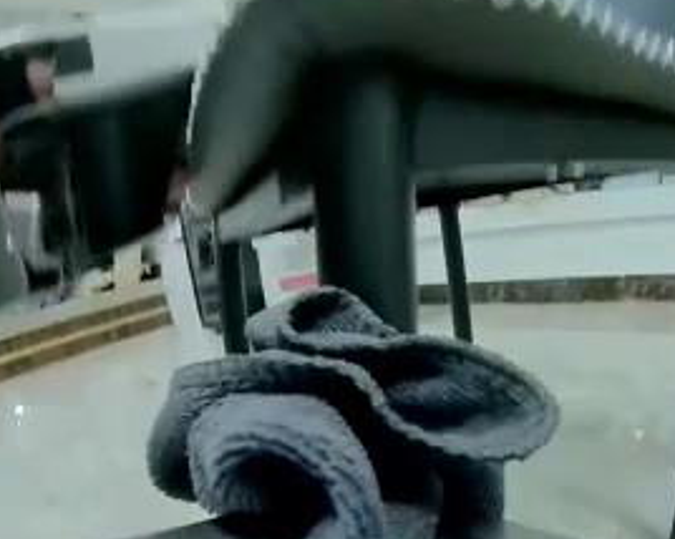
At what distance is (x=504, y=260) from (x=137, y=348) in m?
1.841

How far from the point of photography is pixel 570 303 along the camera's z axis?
1.227 metres

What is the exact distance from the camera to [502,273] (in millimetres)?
1410

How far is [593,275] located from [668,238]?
0.290m

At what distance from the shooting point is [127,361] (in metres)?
1.643

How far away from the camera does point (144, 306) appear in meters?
2.580

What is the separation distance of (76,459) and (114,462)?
0.128 m

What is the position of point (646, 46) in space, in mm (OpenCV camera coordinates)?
(101, -79, 97)

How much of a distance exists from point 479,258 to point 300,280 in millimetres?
712

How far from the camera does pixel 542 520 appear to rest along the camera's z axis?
1.156ft

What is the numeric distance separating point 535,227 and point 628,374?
76.2 centimetres

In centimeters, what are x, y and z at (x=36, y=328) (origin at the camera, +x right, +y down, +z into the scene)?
(-183.6, 31.0, 200.8)

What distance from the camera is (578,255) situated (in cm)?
120.3

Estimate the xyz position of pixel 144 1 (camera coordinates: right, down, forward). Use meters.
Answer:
(-1.732, -2.403, 2.936)

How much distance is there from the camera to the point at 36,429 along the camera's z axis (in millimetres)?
953

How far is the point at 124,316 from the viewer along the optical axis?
242.0cm

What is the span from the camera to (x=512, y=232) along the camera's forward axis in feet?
4.442
